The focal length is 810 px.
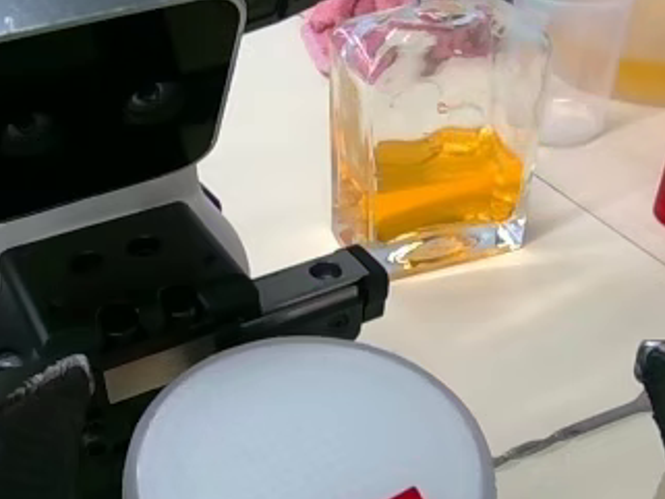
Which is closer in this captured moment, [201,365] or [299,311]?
[201,365]

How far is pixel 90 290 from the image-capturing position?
130 mm

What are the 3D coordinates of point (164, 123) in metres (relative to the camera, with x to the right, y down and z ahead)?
(-0.026, -0.019, 0.127)

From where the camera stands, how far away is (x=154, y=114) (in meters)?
0.123

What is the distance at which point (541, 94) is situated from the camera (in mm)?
382

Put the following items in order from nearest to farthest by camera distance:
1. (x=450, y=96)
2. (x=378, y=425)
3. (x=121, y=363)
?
(x=378, y=425), (x=121, y=363), (x=450, y=96)

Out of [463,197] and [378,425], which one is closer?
[378,425]

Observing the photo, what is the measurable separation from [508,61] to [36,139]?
0.291 m

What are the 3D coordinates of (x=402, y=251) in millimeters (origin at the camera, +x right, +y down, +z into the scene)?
(35, 1, 409)

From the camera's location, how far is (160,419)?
0.098m

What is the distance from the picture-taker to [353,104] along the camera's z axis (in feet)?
1.232

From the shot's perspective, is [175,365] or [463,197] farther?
[463,197]

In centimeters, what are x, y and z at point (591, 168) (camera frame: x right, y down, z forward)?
(15.4, -4.8, 49.7)

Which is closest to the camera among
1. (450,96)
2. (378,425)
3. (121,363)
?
(378,425)

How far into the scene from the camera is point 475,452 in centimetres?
9.3

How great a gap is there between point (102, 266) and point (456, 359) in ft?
0.850

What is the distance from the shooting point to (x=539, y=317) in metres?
0.393

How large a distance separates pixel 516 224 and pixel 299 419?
344 mm

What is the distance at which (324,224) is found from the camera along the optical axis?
454 millimetres

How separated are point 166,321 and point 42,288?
2.1 centimetres

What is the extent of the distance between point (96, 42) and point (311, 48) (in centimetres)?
54.5

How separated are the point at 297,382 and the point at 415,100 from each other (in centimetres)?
28.4

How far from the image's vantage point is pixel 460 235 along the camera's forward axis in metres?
0.414
